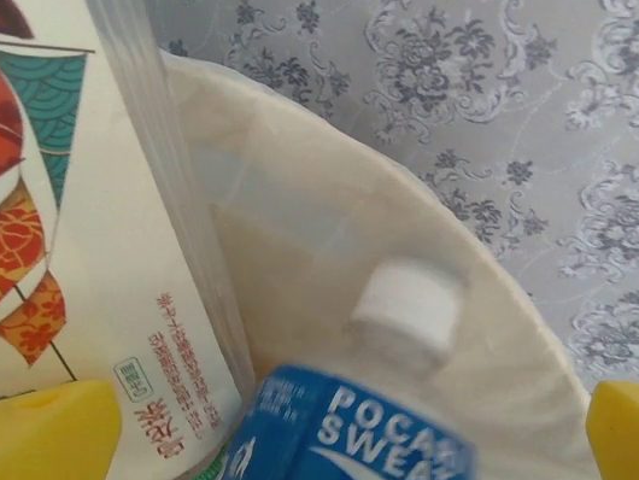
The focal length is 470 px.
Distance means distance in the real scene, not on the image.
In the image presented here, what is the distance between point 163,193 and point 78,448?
0.154ft

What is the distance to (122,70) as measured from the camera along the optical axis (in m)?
0.076

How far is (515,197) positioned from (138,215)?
0.181 m

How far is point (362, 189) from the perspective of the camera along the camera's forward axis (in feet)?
0.477

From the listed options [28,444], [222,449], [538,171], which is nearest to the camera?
[28,444]

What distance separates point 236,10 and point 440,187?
128 millimetres

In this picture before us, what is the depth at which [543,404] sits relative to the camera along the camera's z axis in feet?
0.440

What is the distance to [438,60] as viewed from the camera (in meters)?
0.189

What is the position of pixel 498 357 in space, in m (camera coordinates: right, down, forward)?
(0.055, 0.036, 0.144)

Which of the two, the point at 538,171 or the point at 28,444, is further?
the point at 538,171

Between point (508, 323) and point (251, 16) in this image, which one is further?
point (251, 16)

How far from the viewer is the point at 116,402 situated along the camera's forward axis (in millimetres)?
97

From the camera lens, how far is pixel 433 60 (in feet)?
0.623

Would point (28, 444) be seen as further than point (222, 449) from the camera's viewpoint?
No

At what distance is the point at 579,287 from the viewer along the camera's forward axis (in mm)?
236

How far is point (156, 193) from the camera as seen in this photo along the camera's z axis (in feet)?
0.283

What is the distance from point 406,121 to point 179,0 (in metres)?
0.125

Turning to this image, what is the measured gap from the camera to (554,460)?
0.131 meters

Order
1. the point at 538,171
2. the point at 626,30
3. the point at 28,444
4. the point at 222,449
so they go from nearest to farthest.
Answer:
the point at 28,444 < the point at 222,449 < the point at 626,30 < the point at 538,171

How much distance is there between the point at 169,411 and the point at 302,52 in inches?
6.62

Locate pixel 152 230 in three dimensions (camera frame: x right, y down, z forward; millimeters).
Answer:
(-30, -2, 88)

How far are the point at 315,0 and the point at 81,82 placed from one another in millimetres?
151

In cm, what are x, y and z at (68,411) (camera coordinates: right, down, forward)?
(-4.2, 2.9, 8.2)
